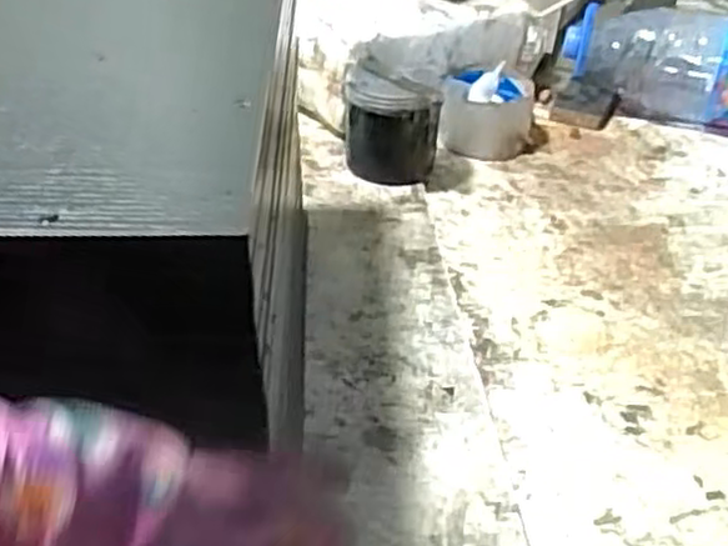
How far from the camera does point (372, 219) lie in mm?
704

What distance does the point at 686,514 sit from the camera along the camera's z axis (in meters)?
0.472

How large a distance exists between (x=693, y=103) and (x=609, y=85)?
83 mm

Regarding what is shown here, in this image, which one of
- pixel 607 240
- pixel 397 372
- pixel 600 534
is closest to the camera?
pixel 600 534

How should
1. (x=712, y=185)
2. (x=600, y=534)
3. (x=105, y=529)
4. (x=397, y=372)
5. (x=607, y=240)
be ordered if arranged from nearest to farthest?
(x=105, y=529) → (x=600, y=534) → (x=397, y=372) → (x=607, y=240) → (x=712, y=185)

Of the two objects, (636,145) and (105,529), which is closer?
(105,529)

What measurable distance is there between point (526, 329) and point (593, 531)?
178 millimetres

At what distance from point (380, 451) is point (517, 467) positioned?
0.080 metres

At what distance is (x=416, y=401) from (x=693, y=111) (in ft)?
1.682

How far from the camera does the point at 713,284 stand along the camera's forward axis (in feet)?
2.160

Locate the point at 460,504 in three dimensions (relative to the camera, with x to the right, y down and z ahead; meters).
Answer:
(0.050, 0.121, 0.459)

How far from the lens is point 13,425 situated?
0.250 meters

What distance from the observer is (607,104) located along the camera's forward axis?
887 millimetres

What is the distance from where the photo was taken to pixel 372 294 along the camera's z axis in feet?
2.026

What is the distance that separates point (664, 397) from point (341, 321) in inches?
8.39

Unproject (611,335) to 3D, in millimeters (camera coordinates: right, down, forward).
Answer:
(170, 43, 603)

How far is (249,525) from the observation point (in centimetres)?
29.5

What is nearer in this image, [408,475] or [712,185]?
[408,475]

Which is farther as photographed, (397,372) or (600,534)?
(397,372)

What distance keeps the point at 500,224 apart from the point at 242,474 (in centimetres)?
47.4

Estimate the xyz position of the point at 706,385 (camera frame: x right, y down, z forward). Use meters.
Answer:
(0.220, 0.072, 0.563)

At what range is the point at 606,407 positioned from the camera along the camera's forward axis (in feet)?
1.779

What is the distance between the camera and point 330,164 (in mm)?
783
